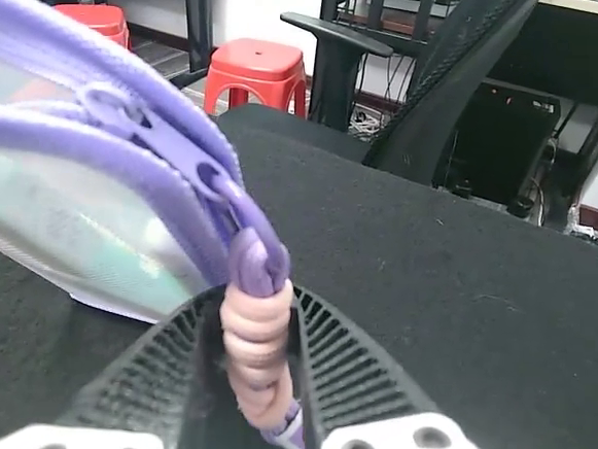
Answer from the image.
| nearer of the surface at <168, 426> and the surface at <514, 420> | surface at <168, 426> |
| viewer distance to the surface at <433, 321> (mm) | 270 |
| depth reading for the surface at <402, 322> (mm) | 268 |
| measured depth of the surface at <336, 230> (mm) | 323 |
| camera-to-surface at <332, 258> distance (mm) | 303 |
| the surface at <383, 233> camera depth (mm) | 323 |
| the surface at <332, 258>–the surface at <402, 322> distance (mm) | 60 |
